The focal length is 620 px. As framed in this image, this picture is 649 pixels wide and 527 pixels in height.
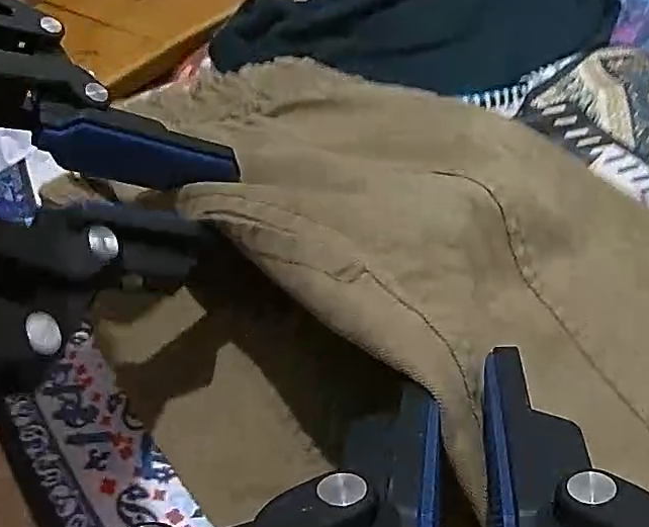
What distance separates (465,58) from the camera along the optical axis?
1.564ft

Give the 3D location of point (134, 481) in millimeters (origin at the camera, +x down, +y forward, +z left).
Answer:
(57, 153, 51)

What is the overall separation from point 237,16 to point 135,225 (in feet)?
1.372

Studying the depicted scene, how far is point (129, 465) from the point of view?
0.156 metres

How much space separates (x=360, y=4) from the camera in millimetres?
498

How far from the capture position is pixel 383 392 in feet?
0.509

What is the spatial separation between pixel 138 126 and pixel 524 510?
13.0 cm

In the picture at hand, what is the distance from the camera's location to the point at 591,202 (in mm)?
243

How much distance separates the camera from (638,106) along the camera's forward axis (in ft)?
1.182

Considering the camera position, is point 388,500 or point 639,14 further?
point 639,14

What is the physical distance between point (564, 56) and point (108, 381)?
1.365 feet

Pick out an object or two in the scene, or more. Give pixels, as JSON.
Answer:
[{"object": "pants", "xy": [572, 273]}]

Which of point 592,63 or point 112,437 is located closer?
point 112,437

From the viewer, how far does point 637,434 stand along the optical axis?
6.71 inches

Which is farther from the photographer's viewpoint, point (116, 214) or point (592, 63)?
point (592, 63)

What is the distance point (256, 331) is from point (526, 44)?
397 mm

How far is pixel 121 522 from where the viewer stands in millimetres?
144

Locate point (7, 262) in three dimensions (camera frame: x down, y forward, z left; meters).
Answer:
(0.001, 0.109, 0.061)
